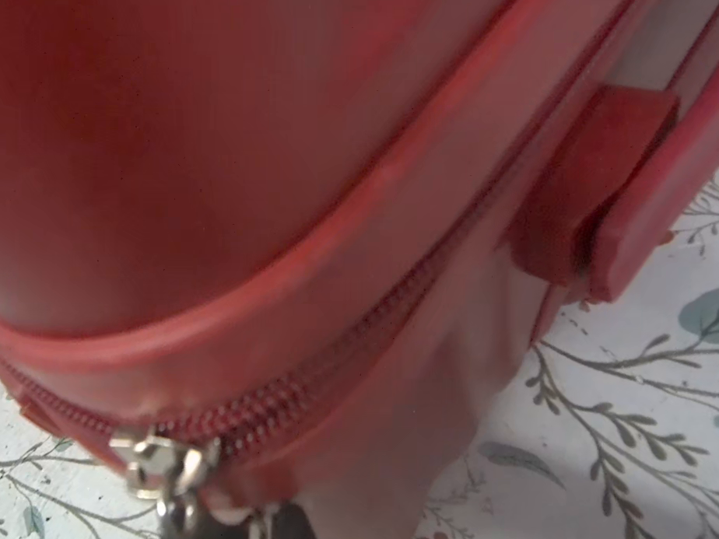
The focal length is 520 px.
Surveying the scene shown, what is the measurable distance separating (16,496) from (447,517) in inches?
6.92

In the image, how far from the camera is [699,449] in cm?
18.5

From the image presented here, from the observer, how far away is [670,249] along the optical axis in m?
0.223

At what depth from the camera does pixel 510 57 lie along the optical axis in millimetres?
72

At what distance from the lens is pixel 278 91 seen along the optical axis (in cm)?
4.8

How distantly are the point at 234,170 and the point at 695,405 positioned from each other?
18.7cm

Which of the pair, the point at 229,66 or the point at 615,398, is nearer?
the point at 229,66

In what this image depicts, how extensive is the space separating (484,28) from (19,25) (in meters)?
0.055

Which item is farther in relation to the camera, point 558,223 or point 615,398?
point 615,398

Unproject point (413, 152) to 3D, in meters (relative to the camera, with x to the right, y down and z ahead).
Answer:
(0.006, -0.013, 0.065)

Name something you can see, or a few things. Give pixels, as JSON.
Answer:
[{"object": "track", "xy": [305, 388]}, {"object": "silver sliders", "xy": [161, 465]}]

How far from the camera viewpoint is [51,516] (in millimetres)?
198

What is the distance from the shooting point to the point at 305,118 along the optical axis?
52mm

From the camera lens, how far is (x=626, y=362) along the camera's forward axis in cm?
20.2

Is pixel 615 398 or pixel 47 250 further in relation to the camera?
pixel 615 398

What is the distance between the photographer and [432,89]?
0.218 ft

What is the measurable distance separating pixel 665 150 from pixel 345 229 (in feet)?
0.294

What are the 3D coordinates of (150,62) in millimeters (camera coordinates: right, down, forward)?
(-17, -16, 40)
